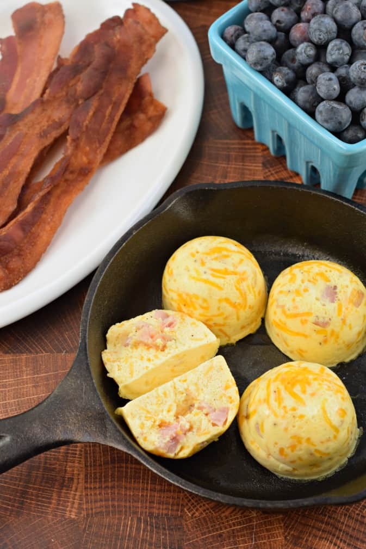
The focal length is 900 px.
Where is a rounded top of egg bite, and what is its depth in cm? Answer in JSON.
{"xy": [299, 420], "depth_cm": 39.0}
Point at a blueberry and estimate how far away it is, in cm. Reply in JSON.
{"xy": [333, 115], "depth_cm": 43.3}
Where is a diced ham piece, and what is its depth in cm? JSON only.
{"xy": [170, 437], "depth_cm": 39.5}
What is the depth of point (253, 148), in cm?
51.8
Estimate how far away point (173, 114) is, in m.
0.524
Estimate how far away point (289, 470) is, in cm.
39.7
